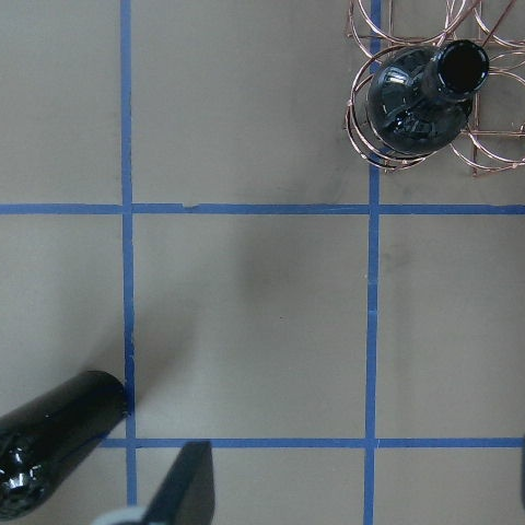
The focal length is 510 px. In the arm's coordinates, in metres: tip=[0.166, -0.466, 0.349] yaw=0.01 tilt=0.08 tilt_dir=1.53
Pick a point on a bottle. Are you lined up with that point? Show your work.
Bottle: pixel (429, 117)
Where the gripper would land: (338, 316)
Offset right in the image ~ 0.055 m
Offset up in the image ~ 0.147 m
Image right, in the arm's axes = (cos(yaw), sin(yaw)) = (cos(0.01), sin(0.01)) = (1.000, 0.010)
Image up, in the arm's axes = (-sin(yaw), cos(yaw)) = (-0.010, 1.000)
Move = offset right * image right + offset up * image up = 0.055 * (1.000, 0.010) + 0.147 * (-0.010, 1.000) = (0.054, 0.148) m
Target = tip + move = (0.166, -0.466) + (0.054, 0.148) = (0.220, -0.318) m
Length of the move = sqrt(0.054**2 + 0.148**2) = 0.158 m
Lined up (within 0.02 m)? 0.158 >= 0.02, so no
